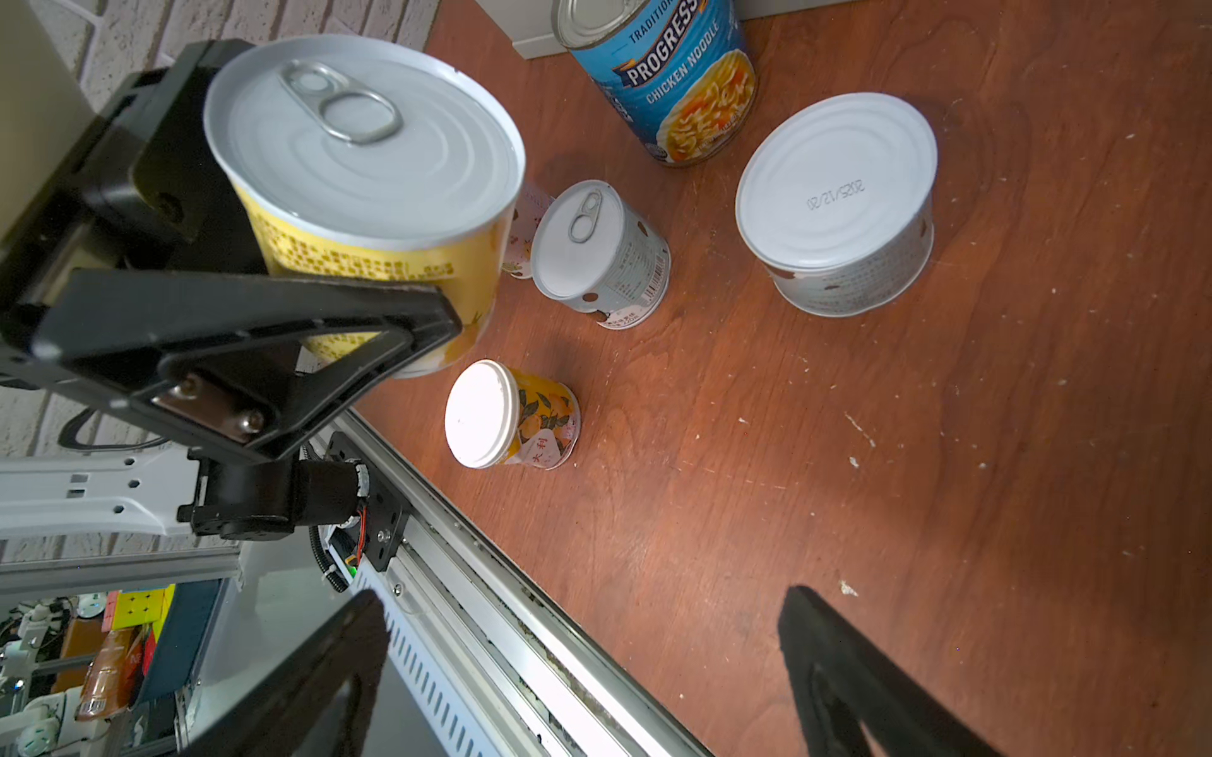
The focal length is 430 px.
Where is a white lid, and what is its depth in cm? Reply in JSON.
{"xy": [856, 137], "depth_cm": 17.9}
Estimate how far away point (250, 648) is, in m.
0.590
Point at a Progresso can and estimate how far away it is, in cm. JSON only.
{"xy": [663, 53], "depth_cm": 22.4}
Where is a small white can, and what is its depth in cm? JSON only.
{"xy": [600, 256], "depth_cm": 25.6}
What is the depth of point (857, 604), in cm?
19.7
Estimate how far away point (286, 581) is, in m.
0.563
